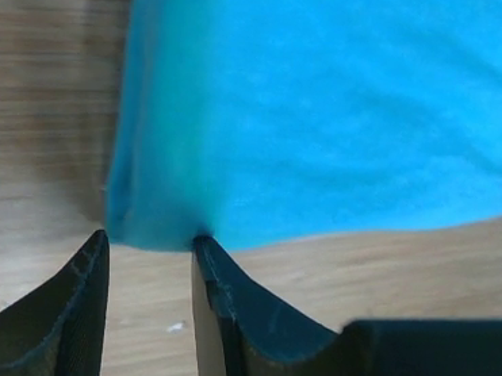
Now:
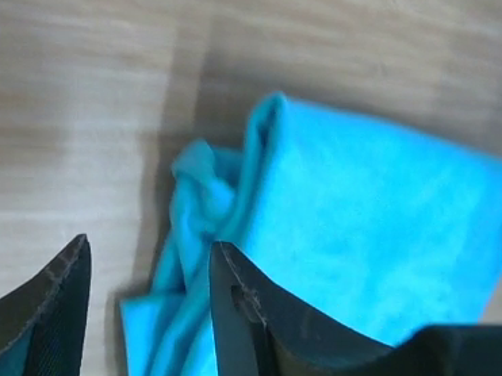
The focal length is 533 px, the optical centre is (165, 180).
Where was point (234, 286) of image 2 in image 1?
on the gripper
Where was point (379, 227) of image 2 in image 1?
out of view
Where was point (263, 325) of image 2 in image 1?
on the gripper
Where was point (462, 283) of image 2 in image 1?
out of view
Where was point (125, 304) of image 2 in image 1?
out of view
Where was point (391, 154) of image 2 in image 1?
out of view
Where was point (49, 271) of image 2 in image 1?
on the gripper
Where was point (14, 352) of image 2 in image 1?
on the gripper
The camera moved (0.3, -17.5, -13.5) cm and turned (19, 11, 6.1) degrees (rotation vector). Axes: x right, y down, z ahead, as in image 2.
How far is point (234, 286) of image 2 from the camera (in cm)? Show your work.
In image 1: it moves with the camera, so can't triangulate
Depth ≈ 10.4 cm
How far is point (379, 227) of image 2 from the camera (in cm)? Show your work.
In image 1: out of view, so can't triangulate
Depth ≈ 24.4 cm
